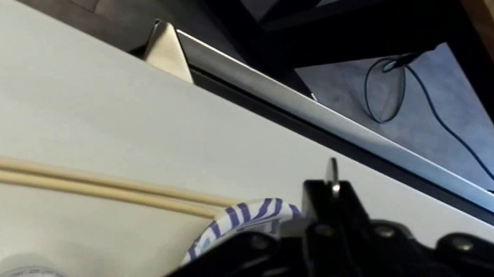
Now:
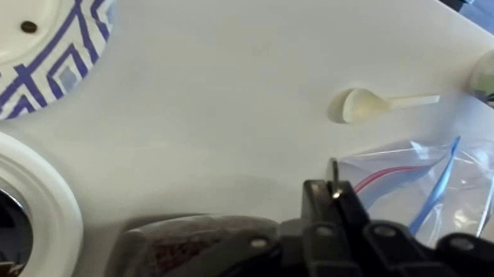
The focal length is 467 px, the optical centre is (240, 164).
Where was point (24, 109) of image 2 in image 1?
out of view
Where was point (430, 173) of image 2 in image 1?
out of view
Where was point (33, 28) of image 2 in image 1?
out of view
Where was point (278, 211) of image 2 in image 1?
out of view
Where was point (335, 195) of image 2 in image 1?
on the gripper
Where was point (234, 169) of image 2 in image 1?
out of view
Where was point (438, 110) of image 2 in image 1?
out of view
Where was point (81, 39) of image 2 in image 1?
out of view
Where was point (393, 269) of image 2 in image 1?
on the gripper
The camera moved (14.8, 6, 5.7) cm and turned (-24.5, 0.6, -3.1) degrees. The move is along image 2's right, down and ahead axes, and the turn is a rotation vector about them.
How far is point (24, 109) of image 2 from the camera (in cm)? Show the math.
Match in image 1: out of view, so can't triangulate
Depth: about 28.3 cm
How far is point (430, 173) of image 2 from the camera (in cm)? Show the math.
Match in image 1: out of view, so can't triangulate
Depth: about 47.5 cm
